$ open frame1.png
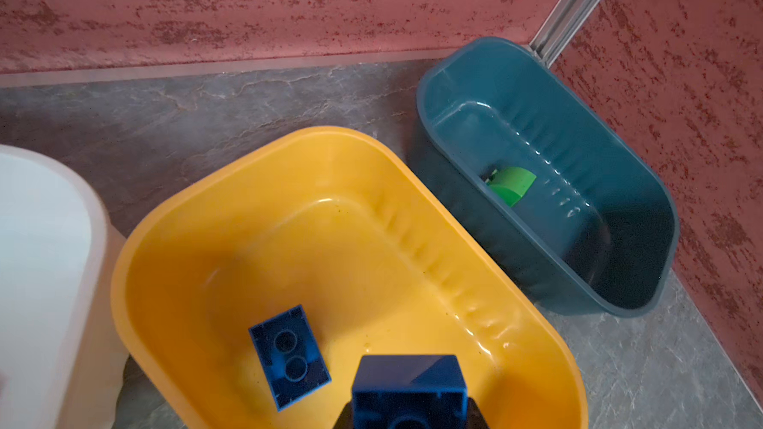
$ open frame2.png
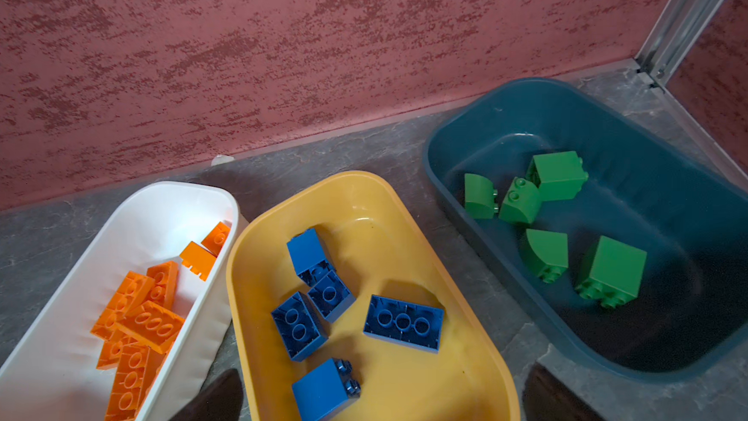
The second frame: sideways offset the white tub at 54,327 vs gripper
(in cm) left 30.9
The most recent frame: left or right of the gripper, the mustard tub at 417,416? right
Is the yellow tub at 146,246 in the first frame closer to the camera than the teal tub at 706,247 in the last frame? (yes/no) yes
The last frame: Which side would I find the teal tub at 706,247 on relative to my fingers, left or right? right
